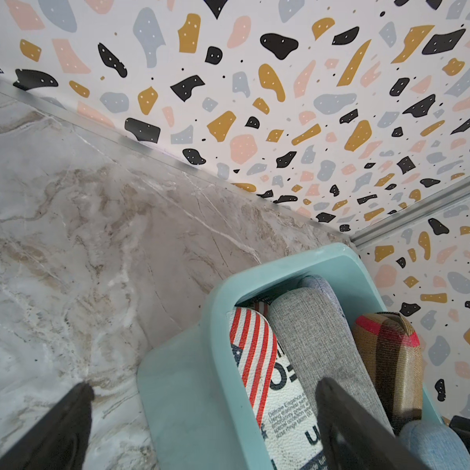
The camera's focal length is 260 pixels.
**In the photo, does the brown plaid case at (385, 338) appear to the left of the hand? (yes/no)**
No

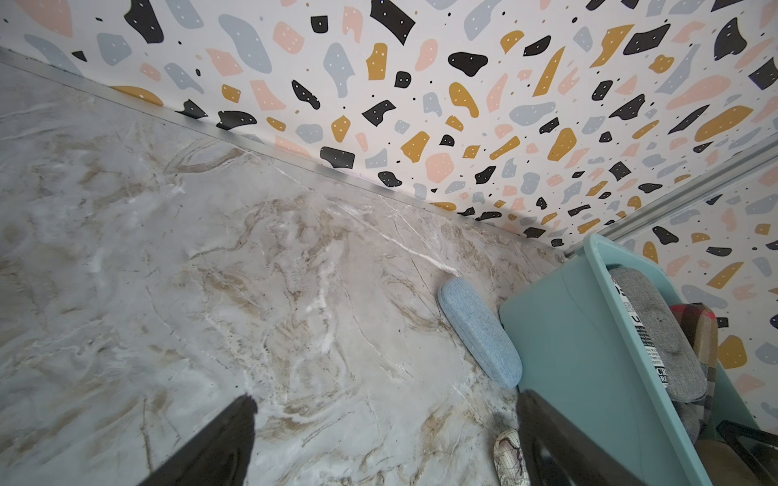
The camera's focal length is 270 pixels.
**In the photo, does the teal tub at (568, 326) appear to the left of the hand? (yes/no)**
No

